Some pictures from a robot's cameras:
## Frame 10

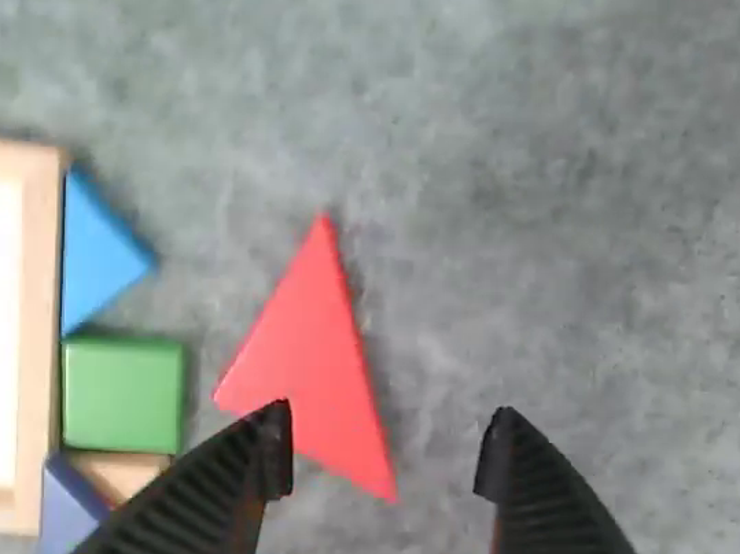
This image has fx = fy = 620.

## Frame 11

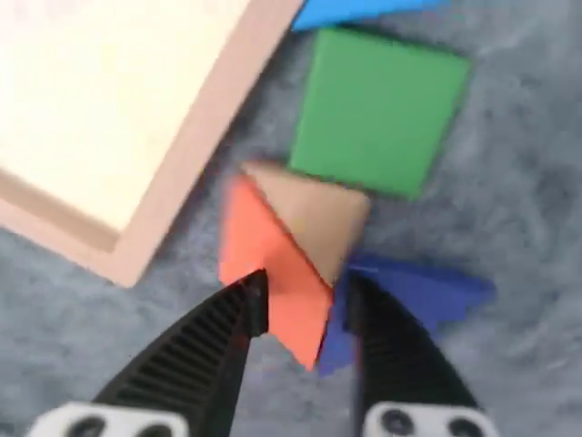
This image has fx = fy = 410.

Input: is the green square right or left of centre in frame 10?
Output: left
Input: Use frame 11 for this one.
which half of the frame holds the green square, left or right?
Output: right
